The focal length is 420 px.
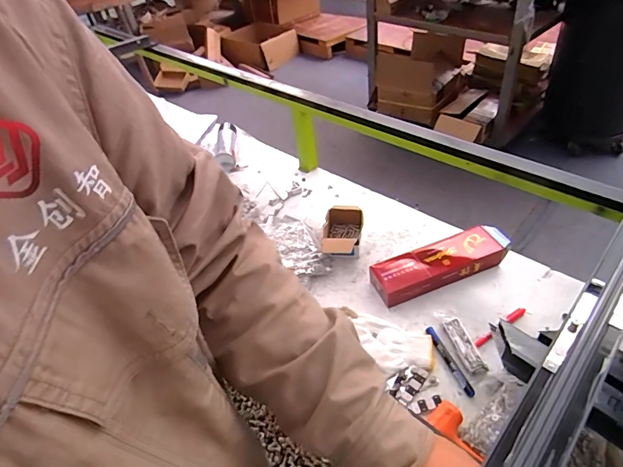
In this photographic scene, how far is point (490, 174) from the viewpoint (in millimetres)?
807

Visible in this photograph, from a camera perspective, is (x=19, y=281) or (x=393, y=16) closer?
(x=19, y=281)

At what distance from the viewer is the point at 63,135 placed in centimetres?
19.3

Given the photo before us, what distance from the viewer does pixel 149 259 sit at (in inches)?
8.76

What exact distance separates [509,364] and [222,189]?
541 millimetres

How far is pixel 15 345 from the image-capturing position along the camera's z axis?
0.173 metres

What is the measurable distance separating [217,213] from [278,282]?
74mm

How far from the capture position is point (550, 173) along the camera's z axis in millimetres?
727

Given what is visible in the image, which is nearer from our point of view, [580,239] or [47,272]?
[47,272]

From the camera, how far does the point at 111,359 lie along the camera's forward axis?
0.217 meters

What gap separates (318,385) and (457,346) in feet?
1.653

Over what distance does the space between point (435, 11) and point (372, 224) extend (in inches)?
61.68

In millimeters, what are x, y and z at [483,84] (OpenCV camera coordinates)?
(1001, -867, 2344)

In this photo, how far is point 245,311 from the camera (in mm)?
338

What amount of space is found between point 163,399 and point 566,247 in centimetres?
185.6

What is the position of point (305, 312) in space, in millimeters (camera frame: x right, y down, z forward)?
(-4, 65, 346)

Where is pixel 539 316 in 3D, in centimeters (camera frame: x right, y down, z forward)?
(45.1, 16.3, 79.0)

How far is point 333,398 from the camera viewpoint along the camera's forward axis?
1.045 ft

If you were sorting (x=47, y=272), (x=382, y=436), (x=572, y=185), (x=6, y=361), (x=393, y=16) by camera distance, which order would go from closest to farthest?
(x=6, y=361) < (x=47, y=272) < (x=382, y=436) < (x=572, y=185) < (x=393, y=16)

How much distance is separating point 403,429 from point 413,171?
6.649 ft

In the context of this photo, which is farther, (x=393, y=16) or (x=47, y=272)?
(x=393, y=16)

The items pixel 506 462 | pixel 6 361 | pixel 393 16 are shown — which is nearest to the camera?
pixel 6 361

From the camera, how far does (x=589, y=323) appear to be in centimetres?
46.8
